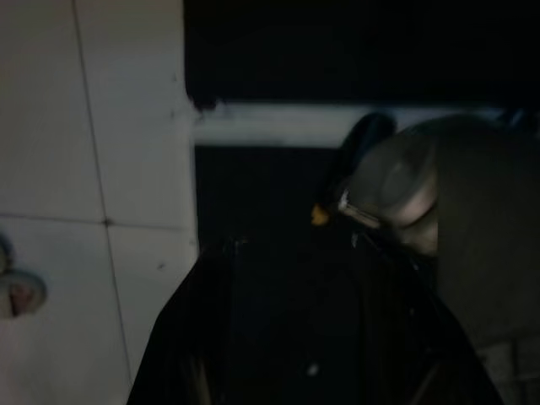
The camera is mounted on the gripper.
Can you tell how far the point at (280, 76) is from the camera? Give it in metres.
0.536m

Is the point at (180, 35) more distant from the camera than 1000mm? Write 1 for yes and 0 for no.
0

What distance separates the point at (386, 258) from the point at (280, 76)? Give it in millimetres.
498mm

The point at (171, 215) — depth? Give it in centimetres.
64.8cm

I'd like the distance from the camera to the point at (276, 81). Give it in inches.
21.3in

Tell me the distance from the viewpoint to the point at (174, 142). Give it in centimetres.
60.8cm

